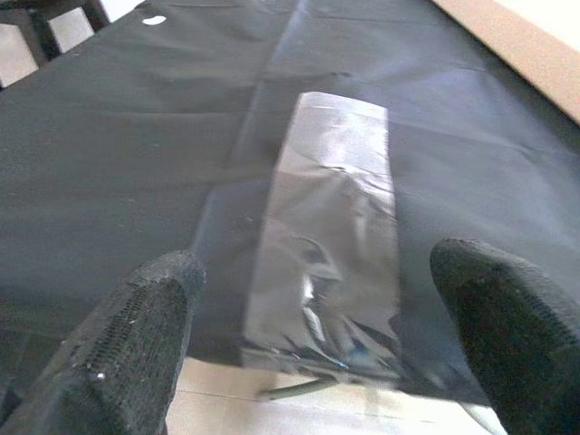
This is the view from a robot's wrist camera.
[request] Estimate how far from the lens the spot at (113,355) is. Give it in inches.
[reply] 2.4 in
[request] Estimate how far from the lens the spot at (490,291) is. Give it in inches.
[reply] 3.0 in
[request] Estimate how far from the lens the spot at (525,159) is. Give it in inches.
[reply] 8.4 in
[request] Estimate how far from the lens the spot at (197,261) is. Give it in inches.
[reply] 3.9 in
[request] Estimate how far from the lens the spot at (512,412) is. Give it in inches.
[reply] 2.8 in
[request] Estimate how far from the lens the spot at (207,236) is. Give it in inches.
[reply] 6.7 in
